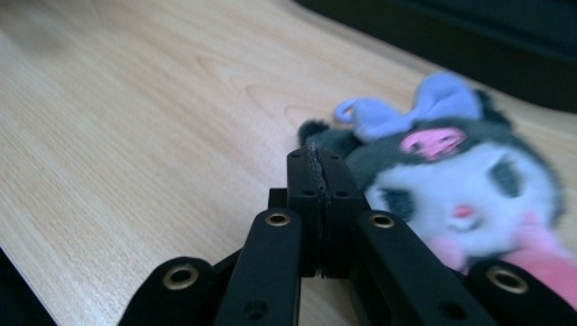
If I'm looking through this camera, how far away is the point at (485, 144)?
=> Its depth is about 9.4 cm.
Tell me which of the point at (321, 294) and the point at (340, 212) is more distant from the lens.
=> That's the point at (321, 294).
I'm wondering how far the point at (55, 116) is from the point at (215, 30).
=> My estimate is 11.7 cm.
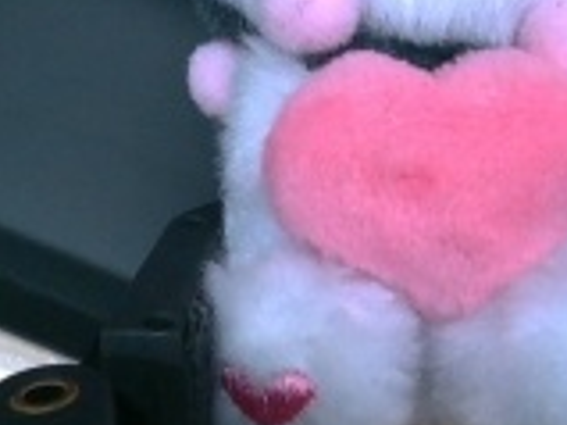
If I'm looking through this camera, how far away is the point at (119, 287)?
=> Its depth is about 14.1 cm.
Tell me which of the point at (94, 48) and the small white plush toy at (436, 166) is more distant from the lens.
=> That's the point at (94, 48).
I'm wondering how far the small white plush toy at (436, 166) is from the point at (119, 287).
=> My estimate is 9.5 cm.
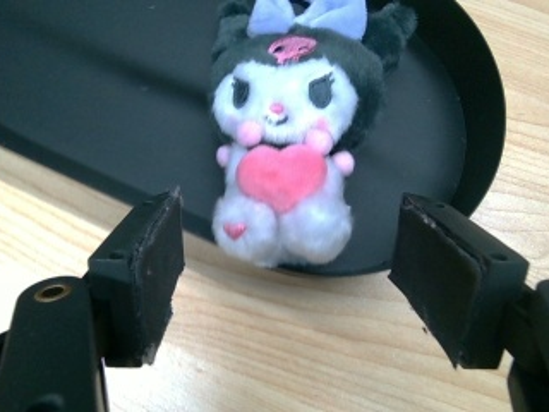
If I'm looking through this camera, how far away is the black oval tray at (24, 84)?
=> Its depth is about 18.6 cm.
Tell me which of the point at (191, 218) and the point at (421, 263) is more distant from the lens.
=> That's the point at (191, 218).
I'm wondering how far the black oval tray at (24, 84) is from the black-and-white plush at (283, 129).
=> My estimate is 14.4 cm.
